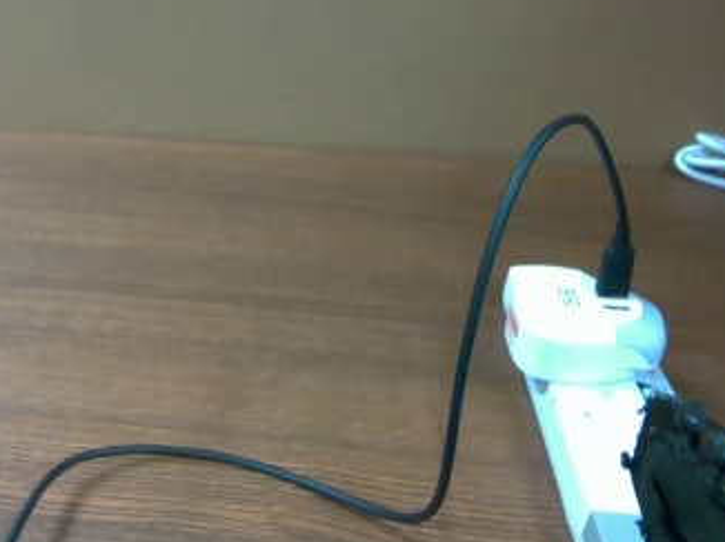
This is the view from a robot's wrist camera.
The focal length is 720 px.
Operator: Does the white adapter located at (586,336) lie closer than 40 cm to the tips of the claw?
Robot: Yes.
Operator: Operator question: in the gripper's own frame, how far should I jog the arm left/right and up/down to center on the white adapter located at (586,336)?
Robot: 13.6 cm to the right and 13.8 cm down.
